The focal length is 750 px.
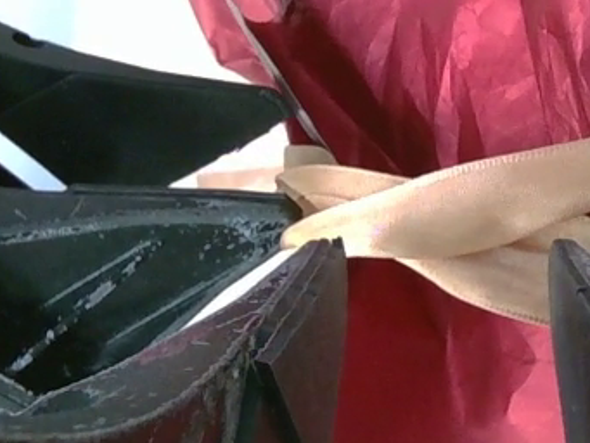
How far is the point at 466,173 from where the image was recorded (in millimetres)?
151

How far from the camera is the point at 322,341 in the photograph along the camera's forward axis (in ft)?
0.413

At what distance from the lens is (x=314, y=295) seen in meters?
0.116

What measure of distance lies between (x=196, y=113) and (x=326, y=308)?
13.5 cm

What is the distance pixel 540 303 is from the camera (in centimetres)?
15.2

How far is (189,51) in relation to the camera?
0.488 m

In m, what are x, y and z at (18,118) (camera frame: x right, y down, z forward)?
(-0.081, -0.032, 0.246)

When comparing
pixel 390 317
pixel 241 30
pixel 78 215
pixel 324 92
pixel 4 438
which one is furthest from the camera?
pixel 241 30

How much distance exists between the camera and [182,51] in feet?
1.626

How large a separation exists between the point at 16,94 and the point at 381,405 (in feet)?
0.462

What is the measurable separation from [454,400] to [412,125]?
3.21 inches

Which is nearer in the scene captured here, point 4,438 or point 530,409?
point 4,438

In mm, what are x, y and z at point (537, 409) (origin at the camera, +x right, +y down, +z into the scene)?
(63, 50, 192)

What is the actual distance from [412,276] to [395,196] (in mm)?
73

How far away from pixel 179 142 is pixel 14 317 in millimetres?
76

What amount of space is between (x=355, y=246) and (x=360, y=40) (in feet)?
0.297

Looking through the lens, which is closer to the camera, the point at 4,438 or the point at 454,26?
the point at 4,438

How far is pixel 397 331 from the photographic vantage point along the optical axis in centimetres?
22.3

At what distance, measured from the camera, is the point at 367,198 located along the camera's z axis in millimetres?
167

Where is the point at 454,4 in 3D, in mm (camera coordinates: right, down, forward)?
(44, -60, 199)

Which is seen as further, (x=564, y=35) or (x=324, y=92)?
(x=324, y=92)

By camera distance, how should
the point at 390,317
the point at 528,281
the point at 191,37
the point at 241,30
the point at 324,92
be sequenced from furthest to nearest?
the point at 191,37 > the point at 241,30 > the point at 324,92 > the point at 390,317 > the point at 528,281

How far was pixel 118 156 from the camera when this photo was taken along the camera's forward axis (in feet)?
0.846
